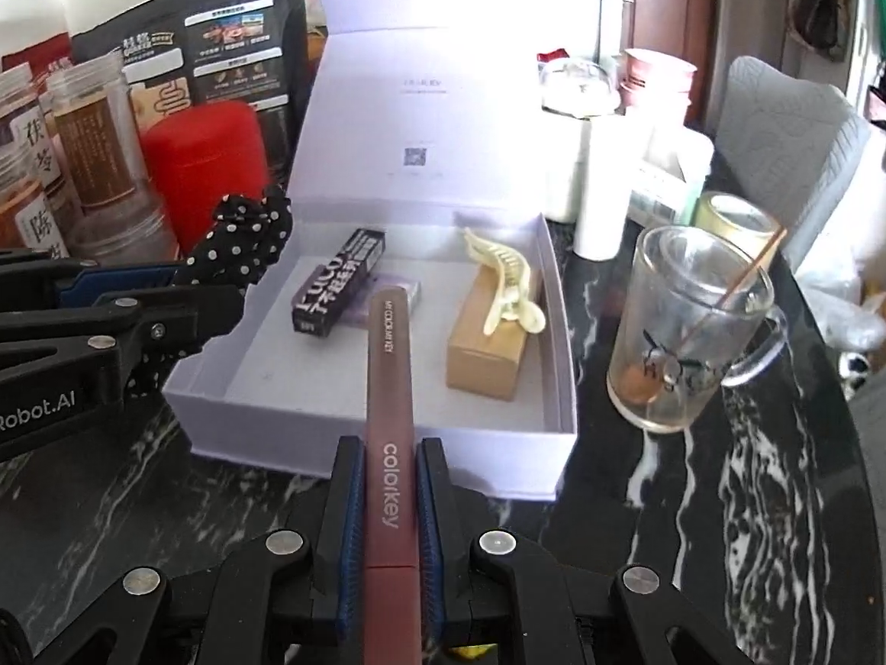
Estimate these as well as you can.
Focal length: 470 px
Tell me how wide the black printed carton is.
39 millimeters

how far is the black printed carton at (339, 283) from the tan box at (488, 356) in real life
124 millimeters

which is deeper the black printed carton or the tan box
The black printed carton

